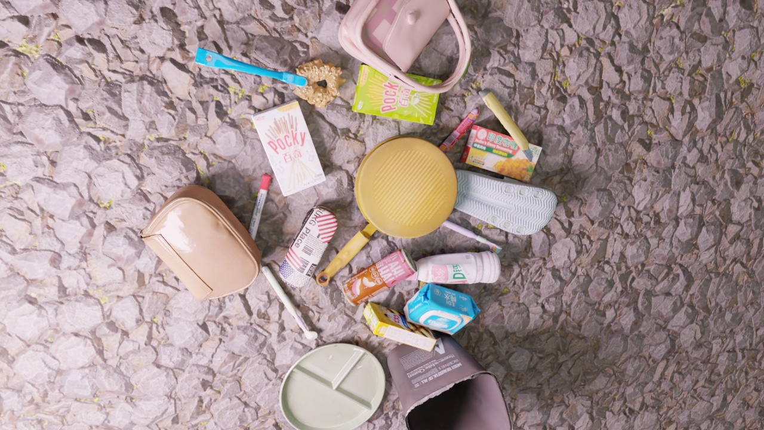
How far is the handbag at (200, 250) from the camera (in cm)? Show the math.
Opposite edges: (166, 200), (246, 288)
Physical size parallel to the image plane ≈ 21.0 cm
Apparent size = √((246 - 166)² + (288 - 200)²) = 119 px
Focal length ≈ 550 px
Depth = focal length × physical size / apparent size = 550 × 21.0 / 119 = 97.1 cm
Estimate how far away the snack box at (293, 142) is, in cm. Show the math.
Opposite edges: (273, 107), (304, 189)
Physical size parallel to the image plane ≈ 15.8 cm
Apparent size = √((304 - 273)² + (189 - 107)²) = 88 px
Depth = focal length × physical size / apparent size = 550 × 15.8 / 88 = 98.8 cm
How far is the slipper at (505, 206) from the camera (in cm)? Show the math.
Opposite edges: (457, 189), (554, 213)
Physical size parallel to the image plane ≈ 20.3 cm
Apparent size = √((554 - 457)² + (213 - 189)²) = 100 px
Depth = focal length × physical size / apparent size = 550 × 20.3 / 100 = 111.7 cm
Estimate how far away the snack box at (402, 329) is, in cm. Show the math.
Opposite edges: (362, 314), (436, 341)
Physical size parallel to the image plane ≈ 16.2 cm
Apparent size = √((436 - 362)² + (341 - 314)²) = 79 px
Depth = focal length × physical size / apparent size = 550 × 16.2 / 79 = 112.8 cm
